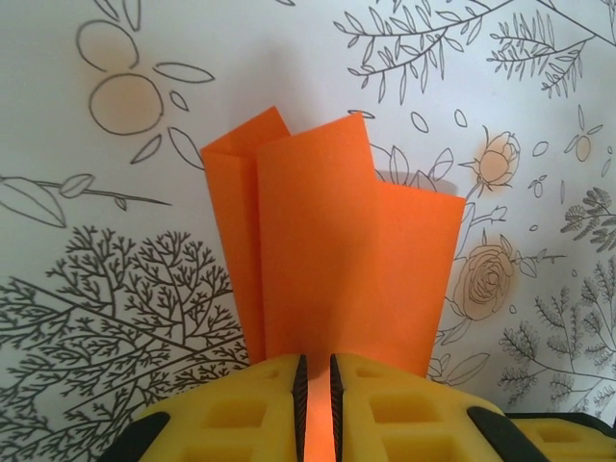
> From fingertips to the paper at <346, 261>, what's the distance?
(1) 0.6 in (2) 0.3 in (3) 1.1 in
3
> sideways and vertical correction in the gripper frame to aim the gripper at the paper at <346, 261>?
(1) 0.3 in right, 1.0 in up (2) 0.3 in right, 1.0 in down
1
